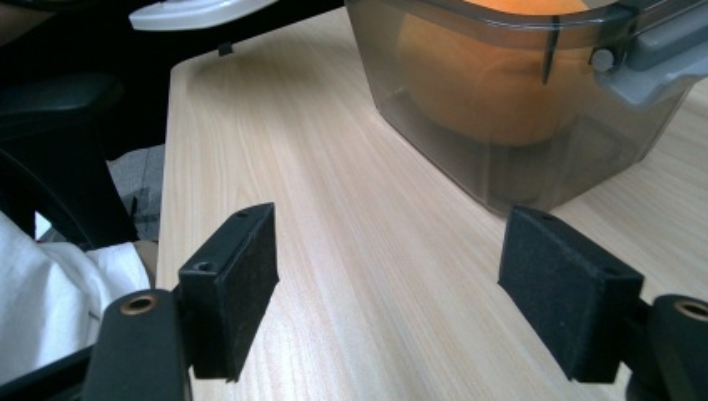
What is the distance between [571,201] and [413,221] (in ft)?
0.330

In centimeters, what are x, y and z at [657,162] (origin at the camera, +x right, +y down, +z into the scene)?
(20.0, -2.5, 23.7)

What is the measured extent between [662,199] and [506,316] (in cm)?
12.6

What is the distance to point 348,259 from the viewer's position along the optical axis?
23.2 centimetres

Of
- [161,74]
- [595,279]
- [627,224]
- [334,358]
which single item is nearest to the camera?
[595,279]

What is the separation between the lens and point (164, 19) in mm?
338

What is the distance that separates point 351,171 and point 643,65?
7.57 inches

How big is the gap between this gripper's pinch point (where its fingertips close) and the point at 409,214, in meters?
0.139

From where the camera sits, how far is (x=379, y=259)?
22.7 centimetres

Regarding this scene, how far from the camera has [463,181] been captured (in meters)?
0.244

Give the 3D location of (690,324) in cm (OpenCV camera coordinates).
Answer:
(5.5, 2.1, 5.9)

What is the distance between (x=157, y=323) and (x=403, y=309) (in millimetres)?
158

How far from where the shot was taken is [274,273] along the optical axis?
10.1cm

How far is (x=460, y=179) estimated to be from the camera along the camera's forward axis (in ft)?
0.812

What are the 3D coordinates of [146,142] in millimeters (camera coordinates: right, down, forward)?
(-740, -205, 1287)

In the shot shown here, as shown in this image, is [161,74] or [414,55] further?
[161,74]

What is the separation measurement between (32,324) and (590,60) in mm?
385

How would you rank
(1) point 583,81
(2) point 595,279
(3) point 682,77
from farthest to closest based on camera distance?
1. (1) point 583,81
2. (3) point 682,77
3. (2) point 595,279

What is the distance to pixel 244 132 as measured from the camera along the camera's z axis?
368 millimetres

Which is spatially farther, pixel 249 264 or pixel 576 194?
pixel 576 194

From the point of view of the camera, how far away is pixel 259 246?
3.46 inches

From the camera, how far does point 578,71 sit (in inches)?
5.71

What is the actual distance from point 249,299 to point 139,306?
0.022 meters

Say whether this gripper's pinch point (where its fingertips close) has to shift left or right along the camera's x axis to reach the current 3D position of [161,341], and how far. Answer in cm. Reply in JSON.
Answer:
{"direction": "left", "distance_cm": 3.8}

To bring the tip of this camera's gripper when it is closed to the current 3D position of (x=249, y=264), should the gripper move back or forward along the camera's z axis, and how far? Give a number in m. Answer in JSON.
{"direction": "back", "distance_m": 0.032}

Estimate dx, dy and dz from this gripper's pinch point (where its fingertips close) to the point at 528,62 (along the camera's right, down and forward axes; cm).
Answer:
(6.1, -6.1, 3.1)

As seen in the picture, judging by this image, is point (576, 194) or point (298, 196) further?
point (298, 196)
